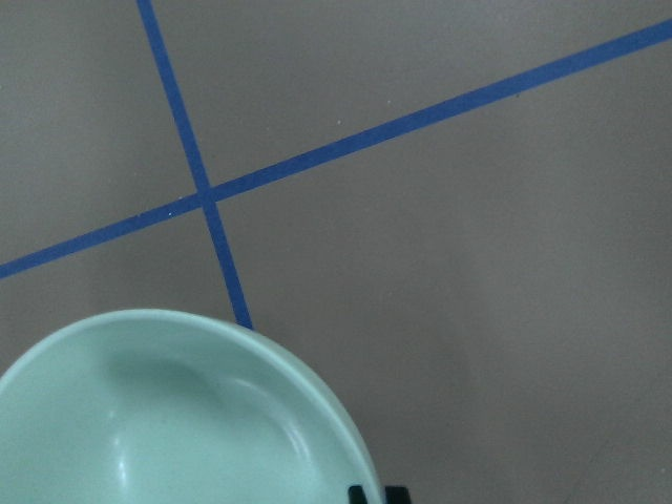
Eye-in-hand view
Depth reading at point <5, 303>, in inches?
roughly 13.8 inches
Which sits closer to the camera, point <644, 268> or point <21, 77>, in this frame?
point <644, 268>
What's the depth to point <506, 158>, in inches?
roughly 10.6 inches
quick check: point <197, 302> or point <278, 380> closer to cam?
point <278, 380>
